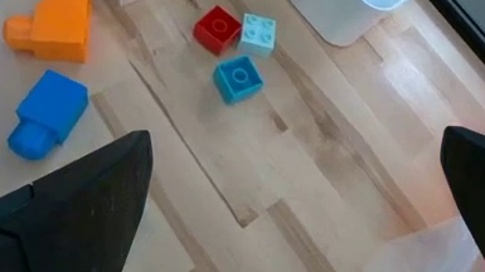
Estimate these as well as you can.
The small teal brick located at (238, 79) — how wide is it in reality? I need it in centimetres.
3.8 centimeters
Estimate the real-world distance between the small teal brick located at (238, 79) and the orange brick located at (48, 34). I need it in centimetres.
15.4 centimeters
